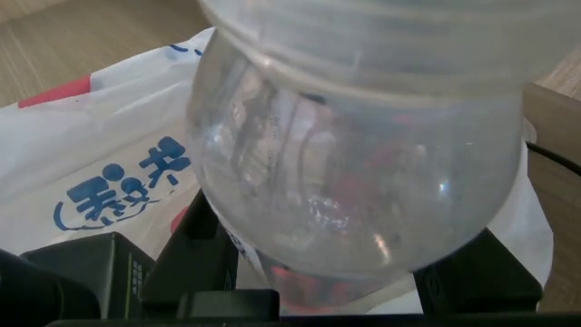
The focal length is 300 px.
Can you tell if the point at x=23, y=37 is closer to the camera than the point at x=556, y=180?
No.
distance from the point at x=162, y=15 to the point at x=70, y=68 in inches? Number only.
5.6
Nearer to camera: the point at x=162, y=15, or the point at x=70, y=68?
point at x=70, y=68
Check if the point at x=566, y=223 is closer to camera than the point at x=61, y=71.
Yes.
Where along the depth axis is the point at x=92, y=50, counting from the camera in inches? Number only.
13.9
I'm wondering how far the point at x=566, y=223 is from the point at x=556, y=180. Answer in inches. Number only.
1.4
